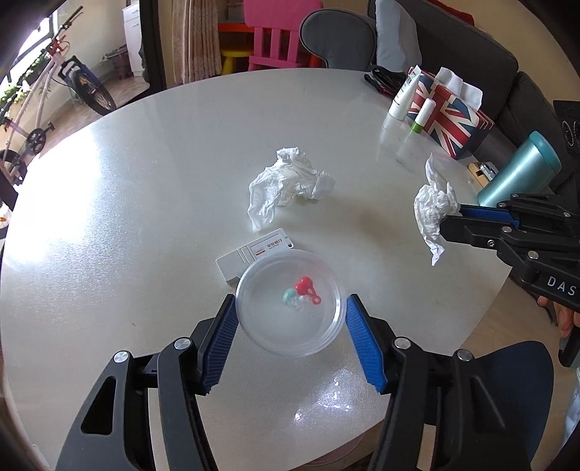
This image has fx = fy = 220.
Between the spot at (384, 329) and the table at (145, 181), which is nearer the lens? the spot at (384, 329)
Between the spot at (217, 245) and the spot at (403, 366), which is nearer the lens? the spot at (403, 366)
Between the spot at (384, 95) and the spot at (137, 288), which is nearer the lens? the spot at (137, 288)
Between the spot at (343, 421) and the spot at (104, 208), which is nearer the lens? the spot at (343, 421)
